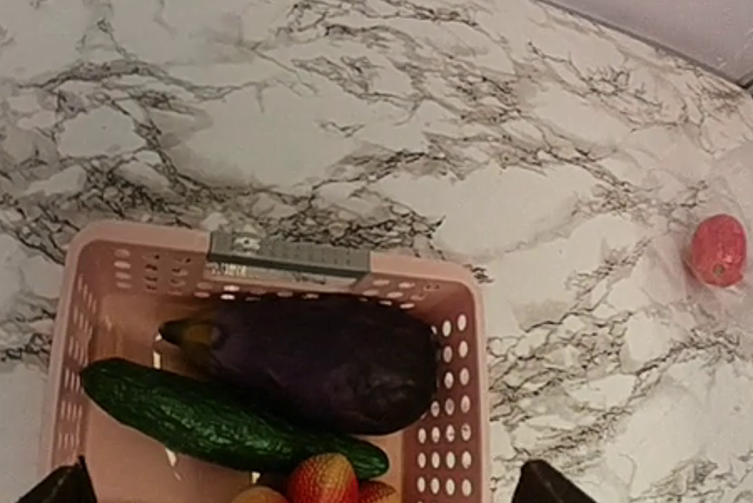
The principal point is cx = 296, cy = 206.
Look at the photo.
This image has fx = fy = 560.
[request] In the camera frame (x right, y up, z backward), what are the coordinates of the dark eggplant if the origin is placed at the point where the gripper's fingertips meet? Use meters.
[reply] (0.010, -0.023, -0.179)
[request] What are the components, in meters, of the vector that starts at the fingertips and ends at the green cucumber? Use camera axes x right, y up, z backward.
[reply] (-0.046, -0.050, -0.173)
